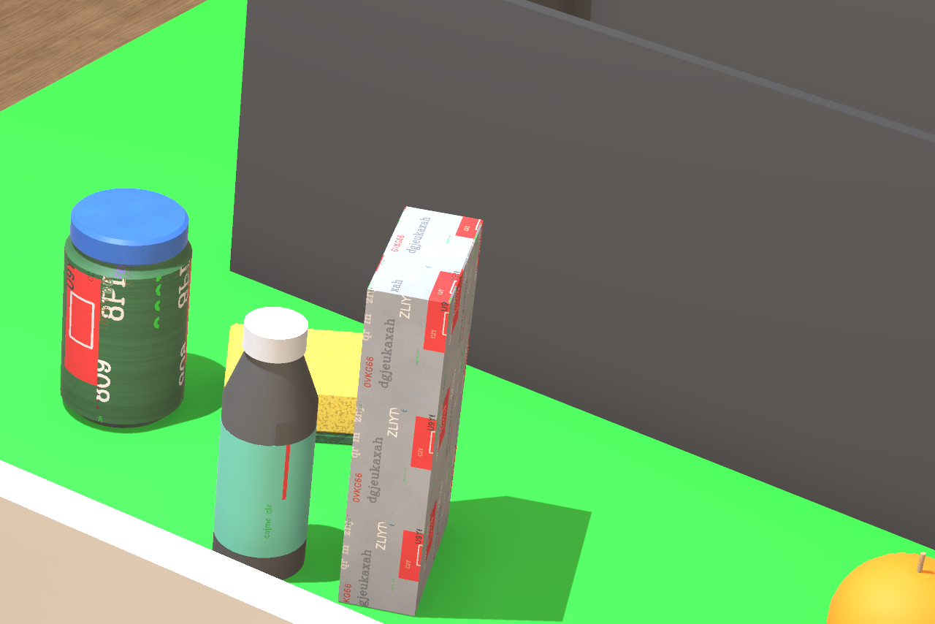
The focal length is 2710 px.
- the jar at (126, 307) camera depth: 1.4m
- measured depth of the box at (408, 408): 1.2m
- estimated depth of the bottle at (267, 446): 1.3m
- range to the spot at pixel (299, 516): 1.3m
